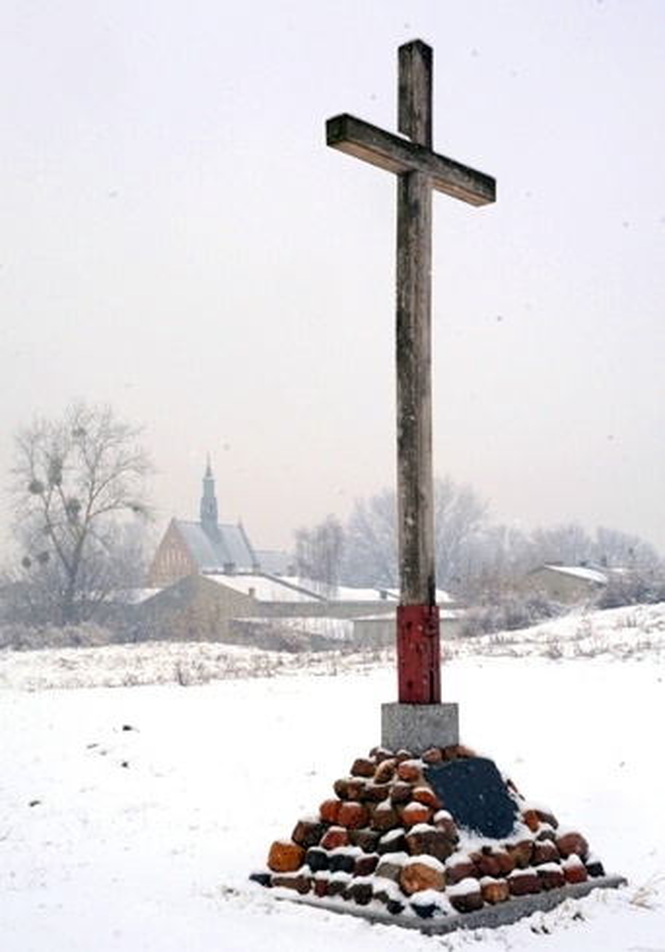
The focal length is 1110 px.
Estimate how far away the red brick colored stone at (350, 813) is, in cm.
623.4
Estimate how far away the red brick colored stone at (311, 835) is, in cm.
643.4
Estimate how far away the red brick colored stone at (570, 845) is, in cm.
662.9
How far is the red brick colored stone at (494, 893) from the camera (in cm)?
571.1
